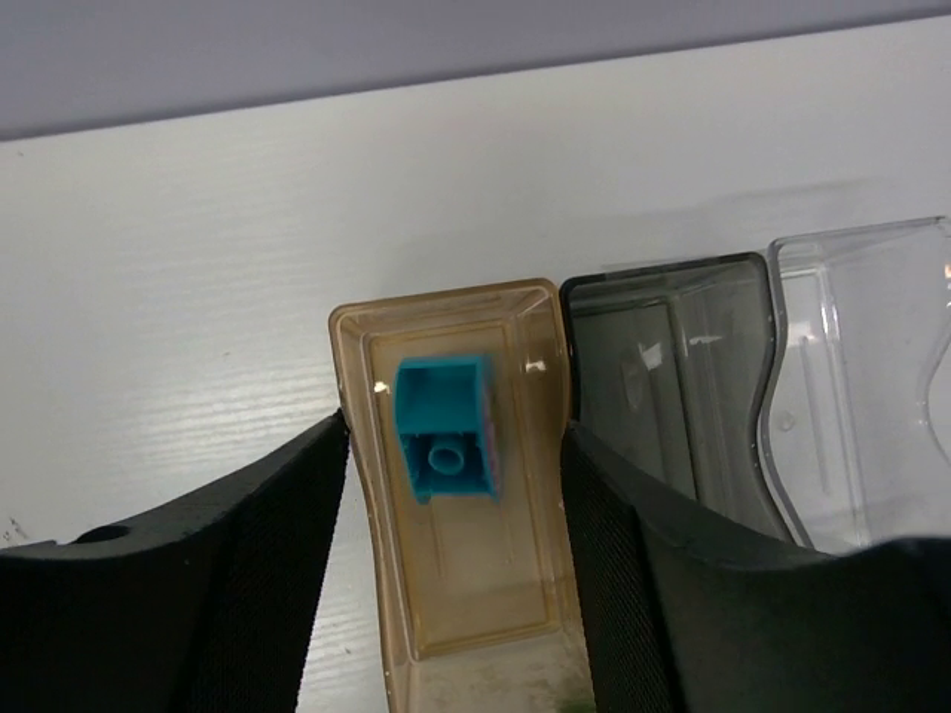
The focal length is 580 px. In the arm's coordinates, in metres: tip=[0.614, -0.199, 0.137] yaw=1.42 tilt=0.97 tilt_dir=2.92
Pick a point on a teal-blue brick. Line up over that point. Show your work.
Teal-blue brick: at (445, 427)
Spot straight below the gripper: (439, 422)
Gap right in the image ≈ 0.002 m
Gap up in the image ≈ -0.002 m
Image right, in the arm's axes = (cos(yaw), sin(yaw)) = (cos(1.42), sin(1.42)) = (0.150, 0.989)
Image up, in the arm's axes = (-sin(yaw), cos(yaw)) = (-0.989, 0.150)
Move = gap right × image right + gap up × image up = 0.002 × (0.150, 0.989) + (-0.002) × (-0.989, 0.150) = (0.002, 0.002) m
New position = tip + move = (0.614, -0.199) + (0.002, 0.002) = (0.616, -0.197) m
Length of the move = √(0.002² + 0.002²) = 0.003 m
Lined up before the move (within 0.02 m)? 0.003 < 0.02, so yes
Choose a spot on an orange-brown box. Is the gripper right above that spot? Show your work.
Orange-brown box: at (476, 594)
Spot straight below the gripper: (439, 422)
Gap right in the image ≈ 0.020 m
Gap up in the image ≈ -0.079 m
Image right, in the arm's axes = (cos(yaw), sin(yaw)) = (cos(1.42), sin(1.42)) = (0.150, 0.989)
Image up, in the arm's axes = (-sin(yaw), cos(yaw)) = (-0.989, 0.150)
Move = gap right × image right + gap up × image up = 0.020 × (0.150, 0.989) + (-0.079) × (-0.989, 0.150) = (0.081, 0.008) m
New position = tip + move = (0.614, -0.199) + (0.081, 0.008) = (0.695, -0.191) m
Length of the move = √(0.081² + 0.008²) = 0.081 m
Lined up (within 0.02 m)? 0.081 ≥ 0.02, so no
